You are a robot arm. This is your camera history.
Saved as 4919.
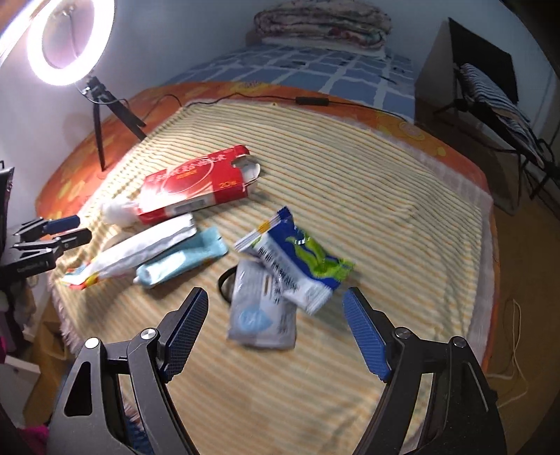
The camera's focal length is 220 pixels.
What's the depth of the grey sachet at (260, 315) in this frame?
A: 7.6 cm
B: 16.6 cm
B: 16.6 cm
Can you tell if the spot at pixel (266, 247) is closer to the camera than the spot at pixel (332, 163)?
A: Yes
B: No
A: Yes
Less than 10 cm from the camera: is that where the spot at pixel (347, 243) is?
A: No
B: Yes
A: No
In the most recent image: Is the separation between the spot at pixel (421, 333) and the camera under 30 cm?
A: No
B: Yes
B: Yes
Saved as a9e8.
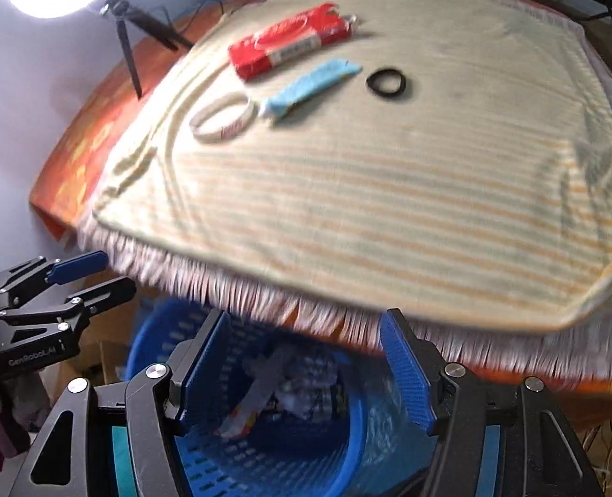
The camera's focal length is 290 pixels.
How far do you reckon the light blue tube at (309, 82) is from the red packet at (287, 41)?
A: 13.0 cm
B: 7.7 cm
B: 7.7 cm
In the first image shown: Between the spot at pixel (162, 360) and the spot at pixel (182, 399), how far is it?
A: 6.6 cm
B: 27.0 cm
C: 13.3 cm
C: 13.3 cm
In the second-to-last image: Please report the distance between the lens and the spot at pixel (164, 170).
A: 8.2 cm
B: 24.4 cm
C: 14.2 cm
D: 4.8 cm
B: 24.4 cm
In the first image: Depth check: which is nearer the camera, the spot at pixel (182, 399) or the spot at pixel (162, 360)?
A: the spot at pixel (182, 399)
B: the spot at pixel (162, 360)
B: the spot at pixel (162, 360)
